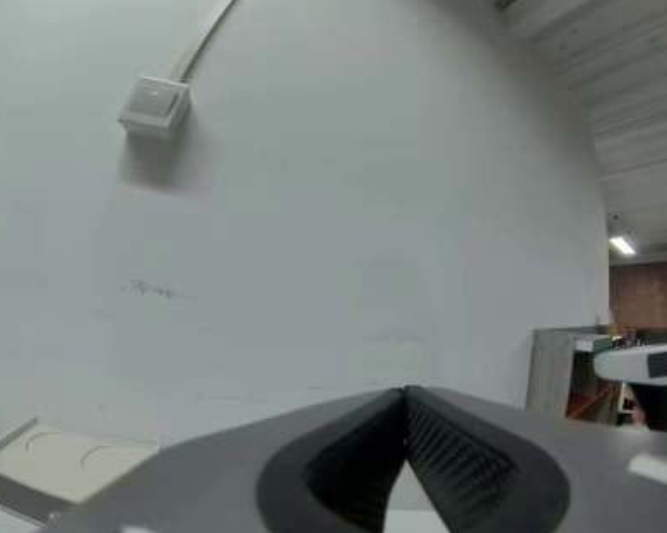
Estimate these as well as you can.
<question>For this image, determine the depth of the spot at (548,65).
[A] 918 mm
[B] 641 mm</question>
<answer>A</answer>
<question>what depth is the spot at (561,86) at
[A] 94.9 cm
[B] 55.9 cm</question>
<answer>A</answer>
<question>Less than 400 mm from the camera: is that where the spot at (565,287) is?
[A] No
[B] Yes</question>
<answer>A</answer>
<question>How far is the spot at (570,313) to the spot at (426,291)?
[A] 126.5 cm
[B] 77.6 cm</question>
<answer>B</answer>
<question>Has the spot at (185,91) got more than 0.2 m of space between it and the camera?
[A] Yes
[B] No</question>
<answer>A</answer>
